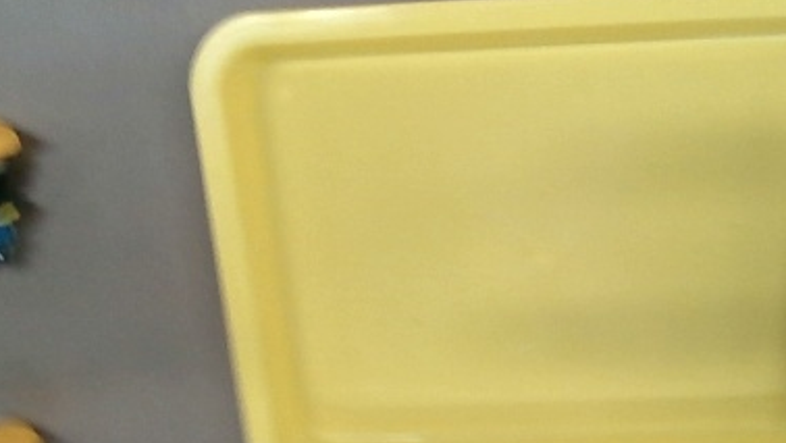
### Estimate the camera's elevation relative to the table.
41.1 centimetres

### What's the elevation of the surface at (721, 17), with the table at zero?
1.7 centimetres

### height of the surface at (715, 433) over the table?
0.0 centimetres

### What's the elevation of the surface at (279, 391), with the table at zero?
1.7 centimetres

